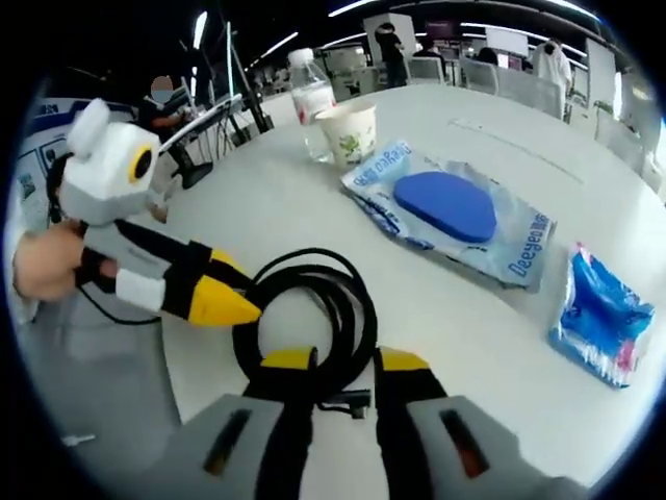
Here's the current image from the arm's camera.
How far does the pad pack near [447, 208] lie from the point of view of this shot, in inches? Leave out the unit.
6.9
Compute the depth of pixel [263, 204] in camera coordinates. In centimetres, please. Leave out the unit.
26.9
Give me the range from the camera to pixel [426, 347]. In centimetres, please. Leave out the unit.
12.0
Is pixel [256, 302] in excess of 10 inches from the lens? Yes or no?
no
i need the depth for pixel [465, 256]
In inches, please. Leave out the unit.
5.6
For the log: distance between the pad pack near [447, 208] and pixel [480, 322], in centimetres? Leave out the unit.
10.2
